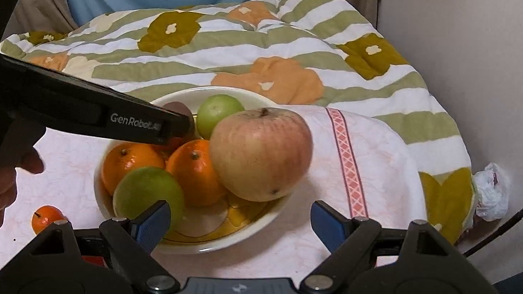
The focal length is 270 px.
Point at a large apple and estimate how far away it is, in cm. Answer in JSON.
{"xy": [261, 151], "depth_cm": 15.9}
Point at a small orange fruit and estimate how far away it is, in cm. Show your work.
Pixel: (189, 165)
Opposite edges: (183, 144), (205, 205)
Span in the image = √((205 - 183)² + (205 - 144)²) = 65 px
Real span ≈ 5.4 cm
Distance = focal length · real span / span in the image = 270 · 5.4 / 65 = 22.4 cm
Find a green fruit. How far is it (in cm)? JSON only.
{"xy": [143, 186], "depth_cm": 16.7}
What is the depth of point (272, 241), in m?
0.208
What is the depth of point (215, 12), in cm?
103.7
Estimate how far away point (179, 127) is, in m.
0.146
